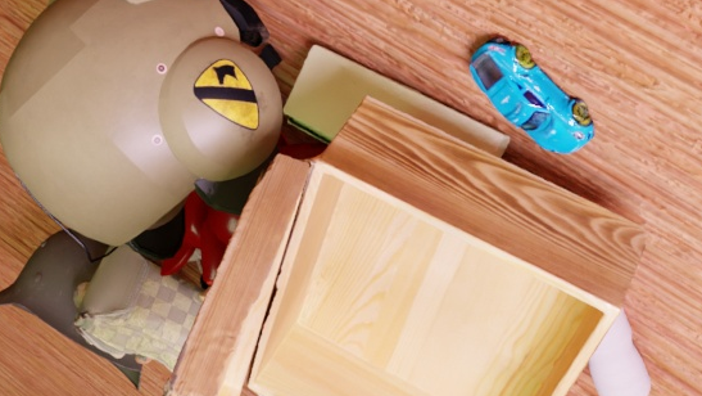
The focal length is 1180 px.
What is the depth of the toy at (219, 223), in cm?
111.5
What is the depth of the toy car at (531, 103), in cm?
86.1
